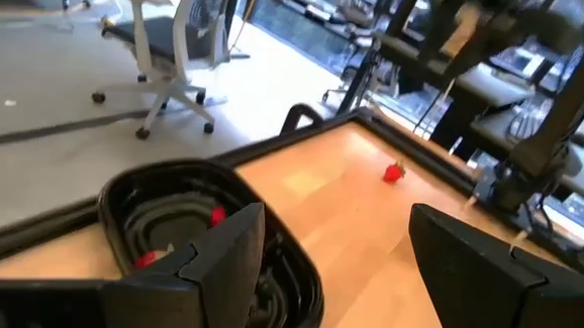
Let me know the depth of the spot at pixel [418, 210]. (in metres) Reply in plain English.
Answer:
Approximately 0.097 m.
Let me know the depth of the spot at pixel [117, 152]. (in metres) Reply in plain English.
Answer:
Approximately 1.662 m.
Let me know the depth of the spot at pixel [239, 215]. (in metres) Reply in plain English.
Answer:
Approximately 0.097 m.
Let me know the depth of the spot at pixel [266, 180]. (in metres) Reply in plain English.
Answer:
Approximately 0.488 m.
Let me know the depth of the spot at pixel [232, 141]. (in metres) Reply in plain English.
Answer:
Approximately 2.069 m.
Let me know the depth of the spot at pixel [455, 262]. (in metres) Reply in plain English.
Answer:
Approximately 0.075 m.
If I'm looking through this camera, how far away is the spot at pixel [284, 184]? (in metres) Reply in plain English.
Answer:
Maybe 0.496 m.
